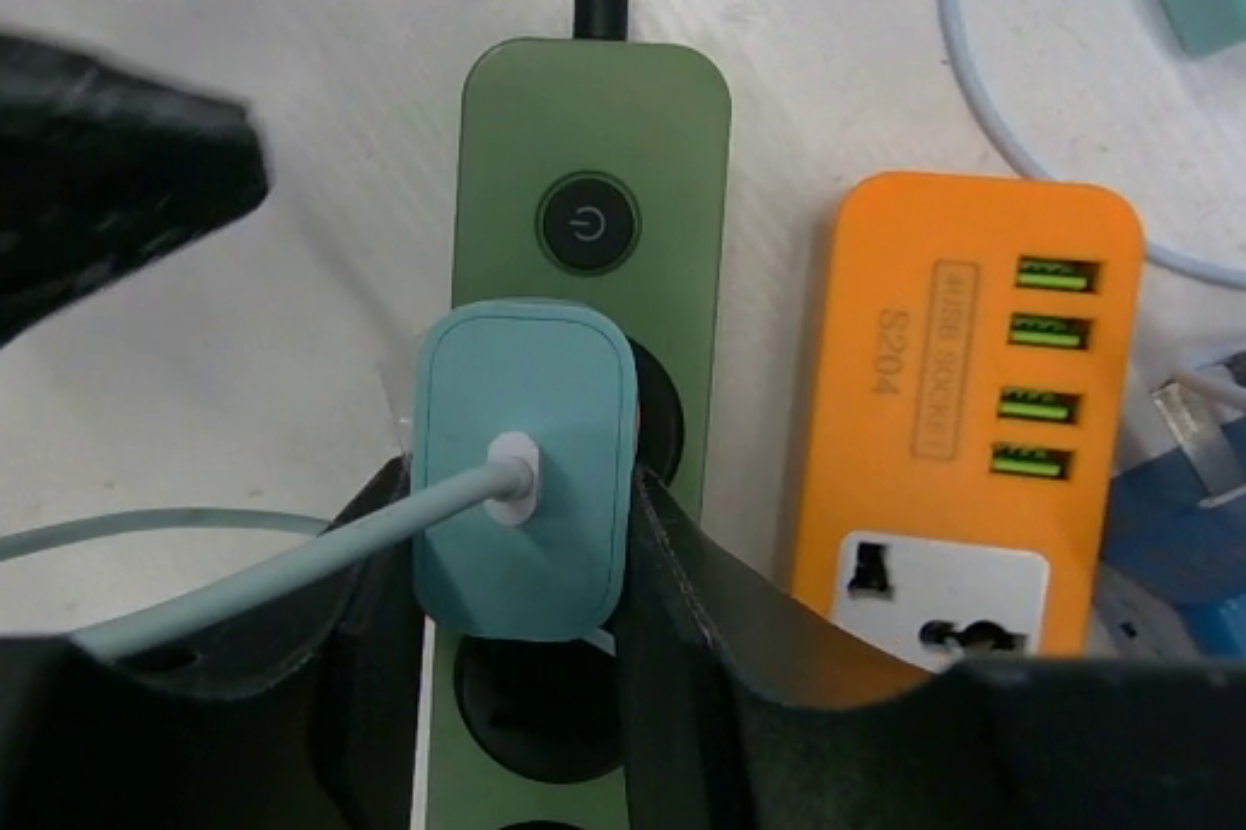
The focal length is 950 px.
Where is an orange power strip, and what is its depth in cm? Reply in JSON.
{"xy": [984, 293], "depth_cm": 15.5}
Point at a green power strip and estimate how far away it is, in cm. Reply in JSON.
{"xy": [592, 138], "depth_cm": 15.7}
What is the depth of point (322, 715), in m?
0.069
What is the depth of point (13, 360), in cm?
22.1
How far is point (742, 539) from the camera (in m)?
0.195
